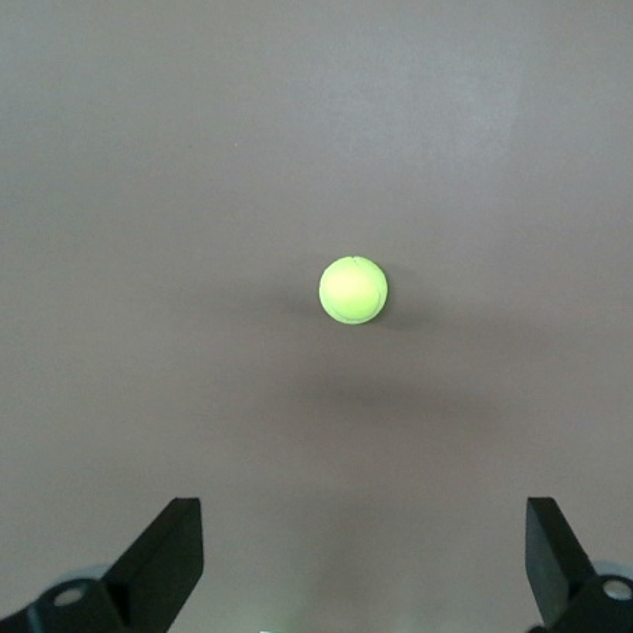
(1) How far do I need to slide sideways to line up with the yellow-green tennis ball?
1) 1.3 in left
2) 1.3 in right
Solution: 1
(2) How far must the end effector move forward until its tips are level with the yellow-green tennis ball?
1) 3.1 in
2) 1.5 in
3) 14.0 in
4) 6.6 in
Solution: 3
